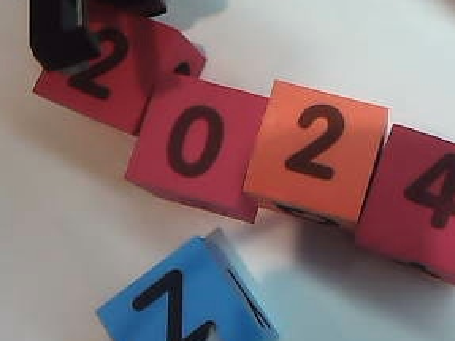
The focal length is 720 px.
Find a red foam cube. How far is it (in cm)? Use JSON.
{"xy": [435, 192], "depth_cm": 29.2}
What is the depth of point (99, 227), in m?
0.352
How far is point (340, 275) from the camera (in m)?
0.334
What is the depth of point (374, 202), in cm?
29.3
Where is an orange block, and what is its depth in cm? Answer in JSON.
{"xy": [317, 141], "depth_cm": 30.1}
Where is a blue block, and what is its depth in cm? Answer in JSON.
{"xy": [194, 295], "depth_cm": 28.9}
